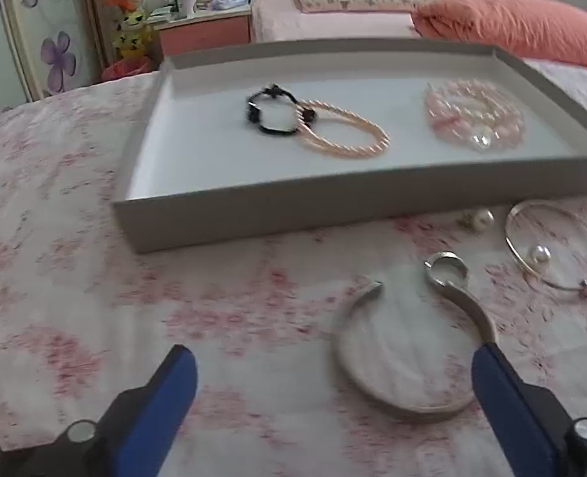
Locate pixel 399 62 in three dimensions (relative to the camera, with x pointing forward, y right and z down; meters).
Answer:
(0.337, 0.096, -0.167)

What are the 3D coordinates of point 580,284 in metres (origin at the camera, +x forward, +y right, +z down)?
(0.162, 0.146, 0.023)

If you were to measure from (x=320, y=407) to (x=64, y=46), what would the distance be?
76.56 inches

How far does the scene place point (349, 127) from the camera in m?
0.268

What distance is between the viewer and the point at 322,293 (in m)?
0.173

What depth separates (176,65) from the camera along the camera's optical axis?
31.7cm

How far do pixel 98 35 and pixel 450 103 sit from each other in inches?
86.87

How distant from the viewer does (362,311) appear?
16.5 centimetres

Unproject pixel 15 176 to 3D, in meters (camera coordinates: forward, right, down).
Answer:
(0.264, -0.231, -0.051)

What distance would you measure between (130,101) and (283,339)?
11.22 inches

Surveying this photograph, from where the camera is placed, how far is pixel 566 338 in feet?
0.474

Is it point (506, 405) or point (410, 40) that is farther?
point (410, 40)

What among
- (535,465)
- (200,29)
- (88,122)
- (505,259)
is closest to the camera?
(535,465)

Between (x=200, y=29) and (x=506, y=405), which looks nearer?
(x=506, y=405)

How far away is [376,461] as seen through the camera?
0.120 m

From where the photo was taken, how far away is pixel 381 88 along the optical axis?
1.026 feet

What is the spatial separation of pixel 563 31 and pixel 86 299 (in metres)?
1.404

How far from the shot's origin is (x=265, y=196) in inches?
7.03

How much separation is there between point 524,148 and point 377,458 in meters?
0.239

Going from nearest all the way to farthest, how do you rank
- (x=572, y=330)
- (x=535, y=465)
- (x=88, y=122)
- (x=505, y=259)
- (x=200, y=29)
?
(x=535, y=465)
(x=572, y=330)
(x=505, y=259)
(x=88, y=122)
(x=200, y=29)

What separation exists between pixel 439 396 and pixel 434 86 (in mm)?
250

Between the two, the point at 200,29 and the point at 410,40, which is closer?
the point at 410,40

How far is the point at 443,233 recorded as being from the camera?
195mm
